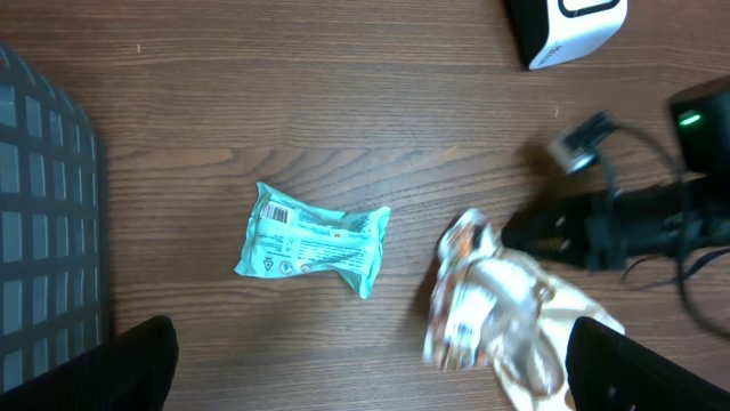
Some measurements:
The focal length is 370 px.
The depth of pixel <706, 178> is 28.1 centimeters.
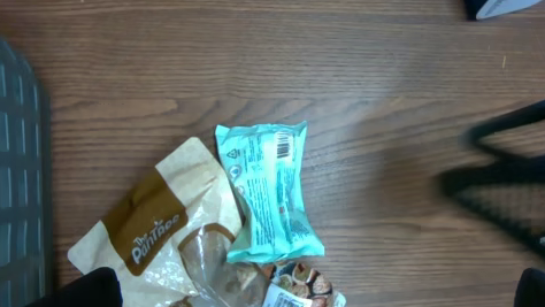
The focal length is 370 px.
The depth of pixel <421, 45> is 38.1 centimeters.
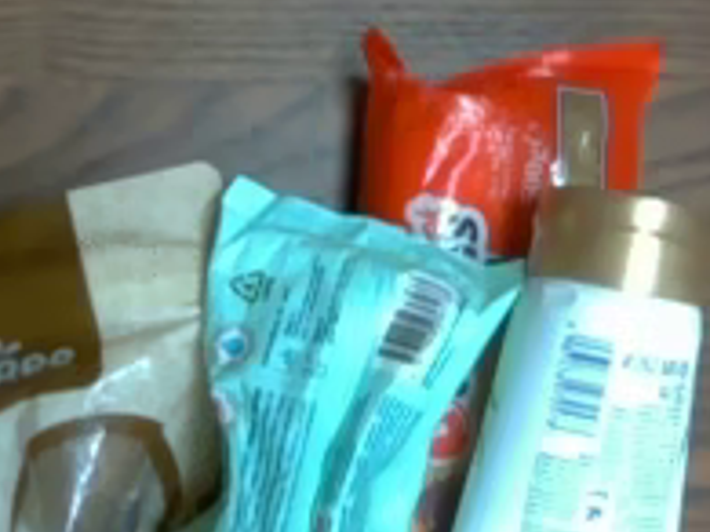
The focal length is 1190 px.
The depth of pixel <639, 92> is 36.1 centimeters.
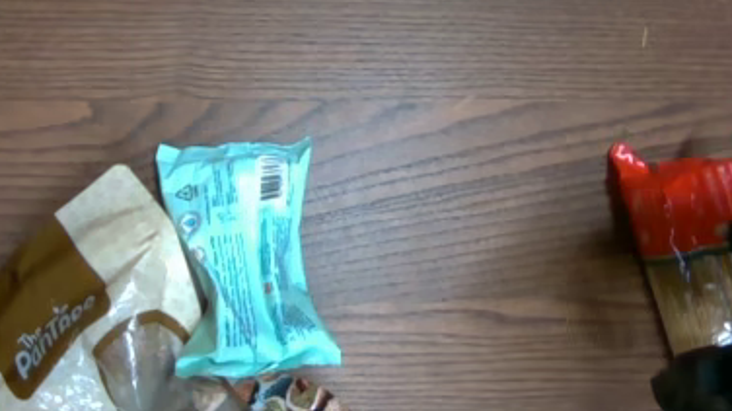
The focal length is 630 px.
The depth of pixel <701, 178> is 38.9 centimeters.
